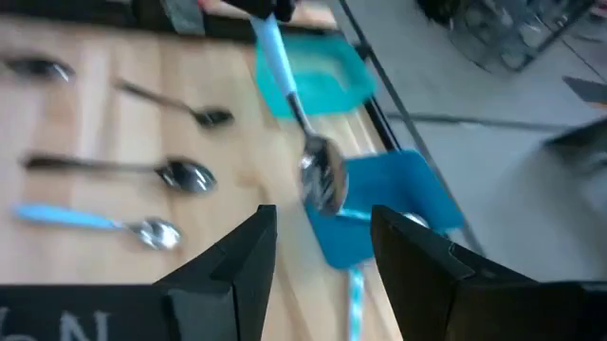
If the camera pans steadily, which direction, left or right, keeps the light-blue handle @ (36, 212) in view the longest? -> left
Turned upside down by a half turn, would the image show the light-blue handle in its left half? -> no
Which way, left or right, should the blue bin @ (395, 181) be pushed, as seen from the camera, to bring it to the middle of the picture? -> left
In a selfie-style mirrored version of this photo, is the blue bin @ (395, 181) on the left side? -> yes
